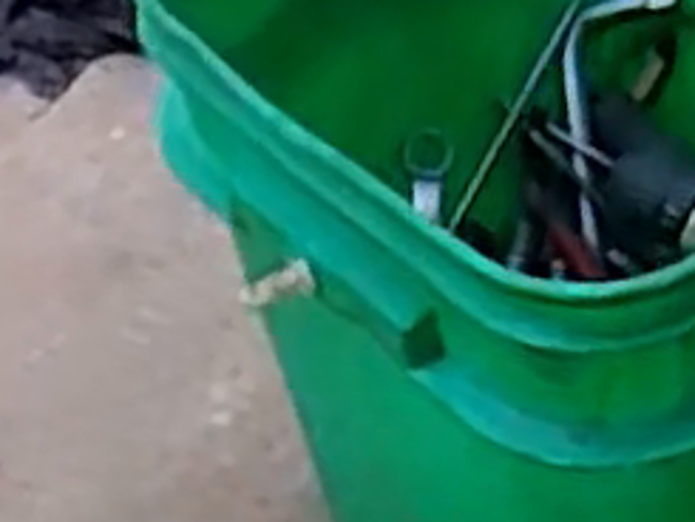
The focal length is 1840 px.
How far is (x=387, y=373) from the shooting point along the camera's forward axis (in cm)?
64.9

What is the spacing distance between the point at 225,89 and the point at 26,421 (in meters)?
0.362

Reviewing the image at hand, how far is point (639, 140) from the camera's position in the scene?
0.824 m

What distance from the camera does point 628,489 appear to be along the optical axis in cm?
59.7

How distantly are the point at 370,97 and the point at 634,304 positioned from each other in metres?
0.301

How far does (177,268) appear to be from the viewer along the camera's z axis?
0.994 meters

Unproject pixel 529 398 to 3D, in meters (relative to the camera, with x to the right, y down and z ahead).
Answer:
(0.059, 0.045, 0.598)

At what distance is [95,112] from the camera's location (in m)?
1.109

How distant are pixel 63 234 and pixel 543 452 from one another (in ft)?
1.578

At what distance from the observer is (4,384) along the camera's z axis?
0.963 m

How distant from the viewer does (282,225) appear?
64.8 centimetres

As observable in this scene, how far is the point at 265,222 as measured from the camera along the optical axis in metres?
0.662

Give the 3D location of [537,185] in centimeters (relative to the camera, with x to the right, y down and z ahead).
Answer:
(8.5, -3.3, 81.9)

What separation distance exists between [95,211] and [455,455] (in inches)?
16.66

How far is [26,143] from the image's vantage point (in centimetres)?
109.6

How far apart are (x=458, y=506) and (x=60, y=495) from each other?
28.4 cm

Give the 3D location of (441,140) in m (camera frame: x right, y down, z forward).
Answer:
(0.041, -0.053, 0.808)
